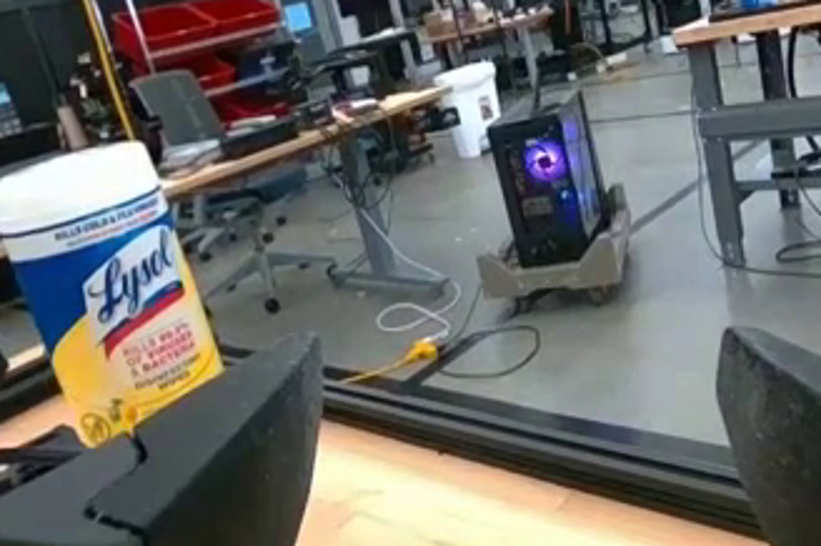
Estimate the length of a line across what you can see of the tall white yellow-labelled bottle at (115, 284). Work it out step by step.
Actual size ≈ 9.8 cm
Edge pixels: (33, 316), (183, 259)
Size in the image = sqrt((183 - 33)^2 + (316 - 259)^2) = 160 px
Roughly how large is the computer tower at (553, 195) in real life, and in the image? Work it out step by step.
Actual size ≈ 47.8 cm
Edge pixels: (535, 114), (568, 260)
Size in the image = sqrt((568 - 535)^2 + (260 - 114)^2) = 150 px
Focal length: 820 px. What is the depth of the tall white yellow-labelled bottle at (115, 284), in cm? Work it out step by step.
Depth = focal length * actual size / size in the image = 820 * 9.8 / 160 = 50.2 cm
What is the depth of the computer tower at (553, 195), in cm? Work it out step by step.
Depth = focal length * actual size / size in the image = 820 * 47.8 / 150 = 261.3 cm
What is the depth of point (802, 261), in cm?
251.4
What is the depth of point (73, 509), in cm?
6.0
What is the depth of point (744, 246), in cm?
269.9
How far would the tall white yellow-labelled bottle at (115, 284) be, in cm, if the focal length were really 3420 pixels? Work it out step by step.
Depth = focal length * actual size / size in the image = 3420 * 9.8 / 160 = 209.5 cm
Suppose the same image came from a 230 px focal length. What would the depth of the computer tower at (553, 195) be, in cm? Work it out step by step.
Depth = focal length * actual size / size in the image = 230 * 47.8 / 150 = 73.3 cm
